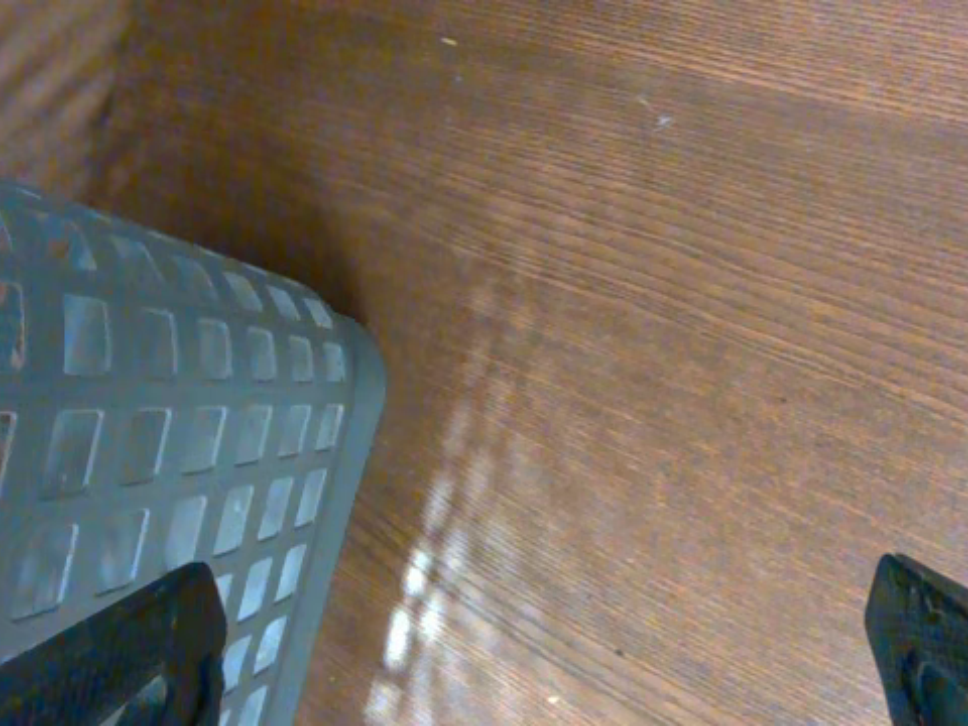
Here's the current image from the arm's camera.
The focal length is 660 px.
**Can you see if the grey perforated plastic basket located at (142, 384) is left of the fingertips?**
Yes

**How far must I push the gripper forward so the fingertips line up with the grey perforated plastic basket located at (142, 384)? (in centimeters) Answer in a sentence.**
Depth-wise, along the approach, the grey perforated plastic basket located at (142, 384) lies in front of the fingers by 10.3 centimeters.

